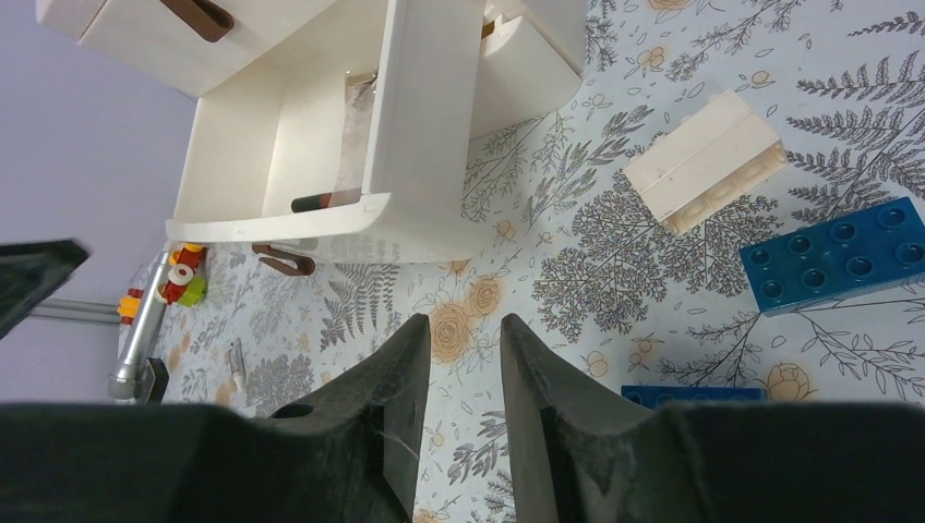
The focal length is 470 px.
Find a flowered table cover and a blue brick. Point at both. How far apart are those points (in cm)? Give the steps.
Flowered table cover: pixel (631, 294), depth ≈ 27.2 cm
Blue brick: pixel (845, 258), depth ≈ 19.5 cm
Offset in the image plane ≈ 6.7 cm
Depth offset = 27.2 - 19.5 = 7.7 cm
Total distance = √(offset in the image plane² + depth offset²) = √(6.7² + 7.7²) = 10.2 cm
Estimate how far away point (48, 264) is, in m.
0.20
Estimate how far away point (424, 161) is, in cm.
23.5
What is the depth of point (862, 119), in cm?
21.9
